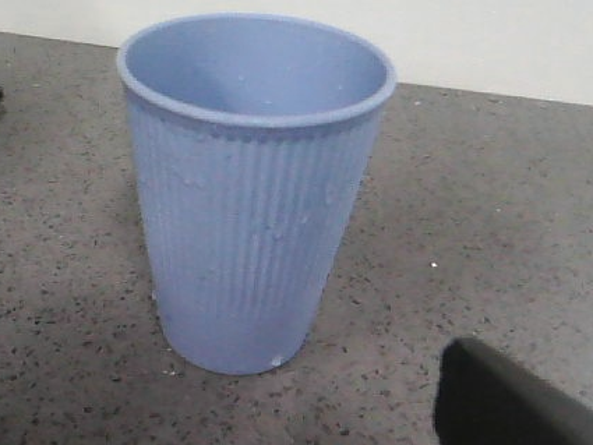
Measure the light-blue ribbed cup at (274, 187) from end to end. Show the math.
True size ~ 11.6 cm
Edges: (247, 14), (300, 346)
Apparent size = sqrt((300 - 247)**2 + (346 - 14)**2) = 336 px
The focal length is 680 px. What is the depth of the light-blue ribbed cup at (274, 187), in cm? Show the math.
Depth = focal length * true size / apparent size = 680 * 11.6 / 336 = 23.5 cm
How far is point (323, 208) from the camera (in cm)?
19.0
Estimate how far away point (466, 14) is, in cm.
42.5
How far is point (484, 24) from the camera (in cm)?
42.5
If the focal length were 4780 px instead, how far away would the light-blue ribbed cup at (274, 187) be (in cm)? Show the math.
Depth = focal length * true size / apparent size = 4780 * 11.6 / 336 = 165.0 cm
